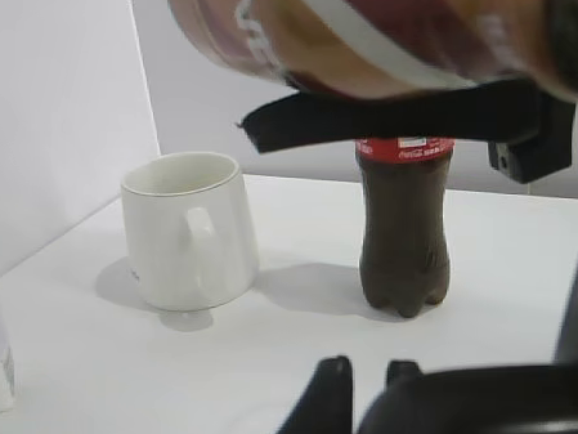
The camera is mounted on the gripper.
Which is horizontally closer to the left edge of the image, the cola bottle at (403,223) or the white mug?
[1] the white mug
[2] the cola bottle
[1]
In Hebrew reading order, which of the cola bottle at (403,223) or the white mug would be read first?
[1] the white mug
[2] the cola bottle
[2]
